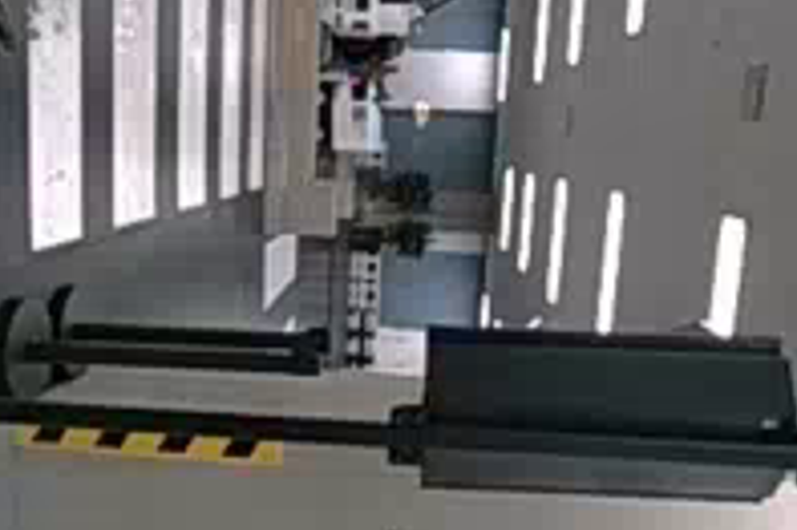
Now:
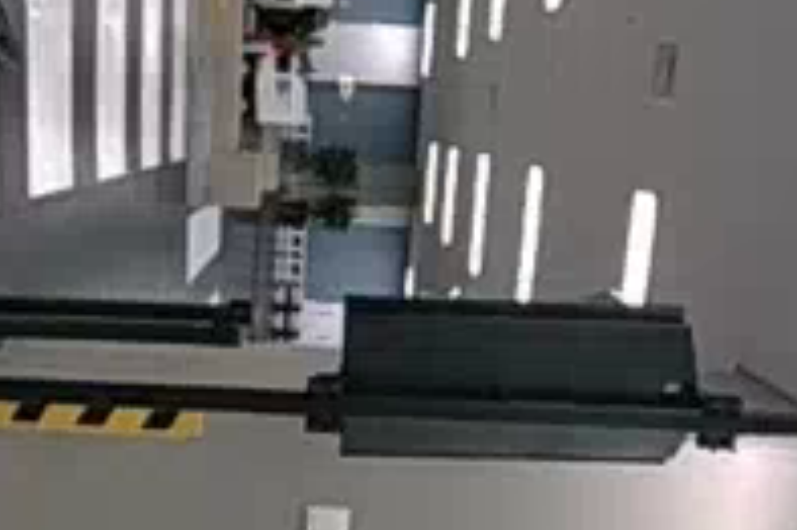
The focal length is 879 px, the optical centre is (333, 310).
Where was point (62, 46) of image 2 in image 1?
[147, 79]
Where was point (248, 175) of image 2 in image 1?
[324, 203]
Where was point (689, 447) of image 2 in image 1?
[788, 486]
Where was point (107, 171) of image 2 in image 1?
[187, 201]
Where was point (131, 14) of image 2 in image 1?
[212, 47]
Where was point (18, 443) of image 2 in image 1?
[102, 468]
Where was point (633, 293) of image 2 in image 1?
[722, 323]
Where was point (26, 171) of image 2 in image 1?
[111, 202]
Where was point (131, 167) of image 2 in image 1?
[211, 197]
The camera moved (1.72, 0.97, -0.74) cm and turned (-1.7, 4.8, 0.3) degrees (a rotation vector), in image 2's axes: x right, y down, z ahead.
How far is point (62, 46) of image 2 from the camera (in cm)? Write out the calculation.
Same point in image 1: (147, 79)
Lens distortion: small
With the camera's turn undone = (147, 79) rotated by (1.7, -4.8, -0.3) degrees = (65, 47)
Parallax in x = 65 - 62 = 3 px, too small to triangulate
Depth by eye: about 328.1 cm
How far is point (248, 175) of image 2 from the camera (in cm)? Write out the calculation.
Same point in image 1: (324, 203)
Lens distortion: small
With the camera's turn undone = (324, 203) rotated by (1.7, -4.8, -0.3) degrees = (249, 176)
Parallax in x = 249 - 248 = 1 px, too small to triangulate
Depth by eye: about 635.1 cm
